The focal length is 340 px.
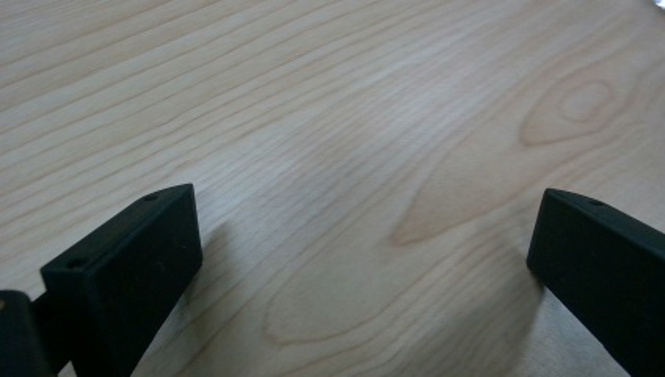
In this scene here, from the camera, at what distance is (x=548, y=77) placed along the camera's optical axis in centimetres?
12.4

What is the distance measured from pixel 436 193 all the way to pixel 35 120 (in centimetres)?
13.6

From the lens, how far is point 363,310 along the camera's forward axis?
91 millimetres

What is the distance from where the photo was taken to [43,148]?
0.362 ft

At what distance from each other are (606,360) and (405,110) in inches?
3.51

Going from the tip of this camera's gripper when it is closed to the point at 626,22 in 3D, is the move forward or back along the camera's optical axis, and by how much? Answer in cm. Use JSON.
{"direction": "forward", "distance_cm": 2.2}

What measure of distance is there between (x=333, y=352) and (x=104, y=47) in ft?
0.445

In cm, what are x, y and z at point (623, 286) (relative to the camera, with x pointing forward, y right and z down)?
(6.2, 5.4, 1.8)

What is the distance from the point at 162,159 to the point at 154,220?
0.160ft

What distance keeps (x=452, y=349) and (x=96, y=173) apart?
117 mm

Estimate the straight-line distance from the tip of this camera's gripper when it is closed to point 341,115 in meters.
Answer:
0.033

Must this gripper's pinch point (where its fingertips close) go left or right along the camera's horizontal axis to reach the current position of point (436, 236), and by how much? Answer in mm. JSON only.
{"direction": "right", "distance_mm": 21}

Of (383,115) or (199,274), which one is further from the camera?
(383,115)

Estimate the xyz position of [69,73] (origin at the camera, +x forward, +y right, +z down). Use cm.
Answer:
(12.3, -9.6, -4.2)

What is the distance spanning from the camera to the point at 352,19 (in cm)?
13.6

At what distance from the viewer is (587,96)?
121mm

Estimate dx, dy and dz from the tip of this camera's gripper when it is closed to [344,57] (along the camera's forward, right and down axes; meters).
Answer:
(0.015, -0.005, -0.057)

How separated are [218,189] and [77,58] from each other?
79 mm

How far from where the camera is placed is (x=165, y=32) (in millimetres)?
132

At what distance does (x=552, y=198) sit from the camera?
0.077 meters

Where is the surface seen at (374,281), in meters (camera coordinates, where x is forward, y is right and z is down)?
(0.094, 0.011, 0.026)

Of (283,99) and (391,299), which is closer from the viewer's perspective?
(391,299)

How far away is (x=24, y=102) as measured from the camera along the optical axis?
0.117 metres

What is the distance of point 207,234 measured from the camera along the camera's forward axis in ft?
0.328
